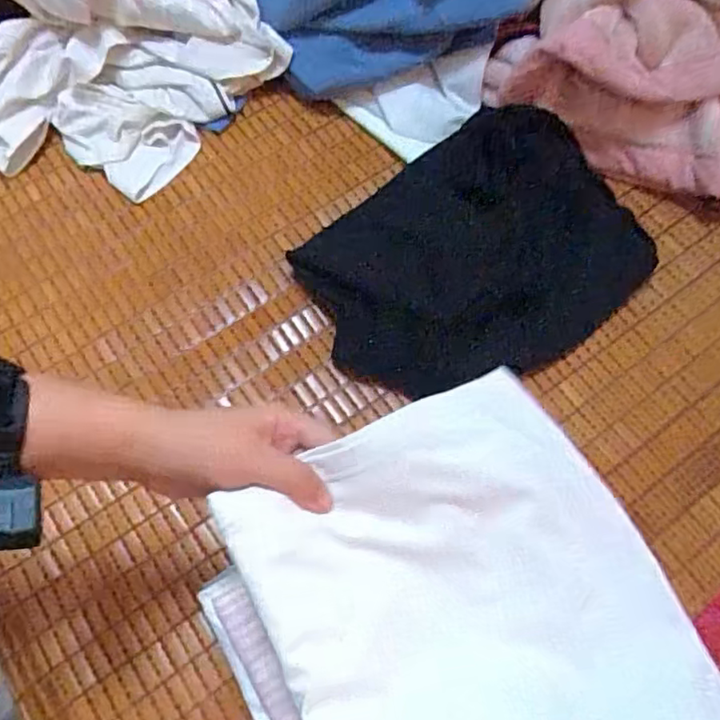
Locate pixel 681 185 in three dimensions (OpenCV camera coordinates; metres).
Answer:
(0.371, -0.202, 0.727)

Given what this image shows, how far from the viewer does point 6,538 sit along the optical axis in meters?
0.315

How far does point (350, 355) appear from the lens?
2.167ft

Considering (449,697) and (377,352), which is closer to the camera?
(449,697)

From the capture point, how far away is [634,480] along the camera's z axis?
24.33 inches

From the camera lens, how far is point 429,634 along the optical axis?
34.8cm

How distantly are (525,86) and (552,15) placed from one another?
0.075m

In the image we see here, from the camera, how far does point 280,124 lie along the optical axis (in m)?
0.784

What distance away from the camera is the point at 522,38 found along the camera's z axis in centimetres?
71.0

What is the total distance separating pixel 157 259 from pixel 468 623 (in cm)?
51.9

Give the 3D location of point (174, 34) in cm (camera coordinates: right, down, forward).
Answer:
(-22.0, -38.5, 74.5)

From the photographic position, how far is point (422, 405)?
0.365 metres

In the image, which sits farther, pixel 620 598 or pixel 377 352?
pixel 377 352

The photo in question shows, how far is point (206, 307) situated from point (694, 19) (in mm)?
609

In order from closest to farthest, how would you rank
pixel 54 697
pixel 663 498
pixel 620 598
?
pixel 620 598
pixel 54 697
pixel 663 498

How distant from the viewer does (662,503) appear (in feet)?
2.007

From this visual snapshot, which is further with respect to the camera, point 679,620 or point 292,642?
point 679,620

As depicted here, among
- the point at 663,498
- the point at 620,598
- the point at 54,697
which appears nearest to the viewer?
the point at 620,598

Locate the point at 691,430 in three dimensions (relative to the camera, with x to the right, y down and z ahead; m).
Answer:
(0.337, 0.072, 0.641)

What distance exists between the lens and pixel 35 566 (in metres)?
0.574

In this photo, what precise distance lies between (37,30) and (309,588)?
726mm

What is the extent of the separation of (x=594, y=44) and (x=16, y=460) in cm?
68.0

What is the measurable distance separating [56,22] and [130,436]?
0.622 metres
